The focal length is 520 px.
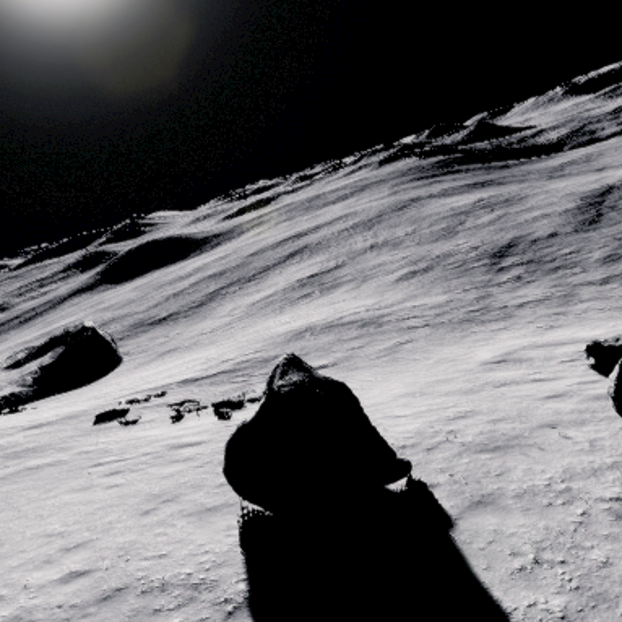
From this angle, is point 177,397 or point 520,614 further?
point 177,397

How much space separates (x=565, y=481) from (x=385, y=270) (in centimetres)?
4194

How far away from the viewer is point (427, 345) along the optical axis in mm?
24055

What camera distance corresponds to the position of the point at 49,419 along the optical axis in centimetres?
2413

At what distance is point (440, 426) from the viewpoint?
12767mm

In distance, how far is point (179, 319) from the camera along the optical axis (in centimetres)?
6726

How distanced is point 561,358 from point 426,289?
64.8 ft

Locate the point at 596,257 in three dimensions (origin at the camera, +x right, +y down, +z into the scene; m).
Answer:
(19.64, -3.69, 35.50)

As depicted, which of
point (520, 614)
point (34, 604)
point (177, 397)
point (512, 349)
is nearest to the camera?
point (520, 614)

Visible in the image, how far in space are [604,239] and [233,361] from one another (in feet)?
95.4

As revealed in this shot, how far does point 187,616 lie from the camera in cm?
699

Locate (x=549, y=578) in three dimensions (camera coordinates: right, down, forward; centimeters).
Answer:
(293, 328, 645)

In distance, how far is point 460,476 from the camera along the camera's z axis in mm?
9524

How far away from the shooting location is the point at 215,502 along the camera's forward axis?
1021cm

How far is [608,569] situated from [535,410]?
22.8 ft

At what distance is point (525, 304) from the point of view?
94.7ft

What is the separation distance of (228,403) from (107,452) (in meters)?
4.82

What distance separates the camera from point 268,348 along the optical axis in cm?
3085

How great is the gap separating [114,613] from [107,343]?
4906 centimetres

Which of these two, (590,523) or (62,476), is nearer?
(590,523)

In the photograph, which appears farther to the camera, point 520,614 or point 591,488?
point 591,488

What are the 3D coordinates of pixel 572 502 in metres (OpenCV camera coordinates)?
(3.98, 2.91, 7.96)

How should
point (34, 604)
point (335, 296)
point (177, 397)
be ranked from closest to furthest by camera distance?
1. point (34, 604)
2. point (177, 397)
3. point (335, 296)
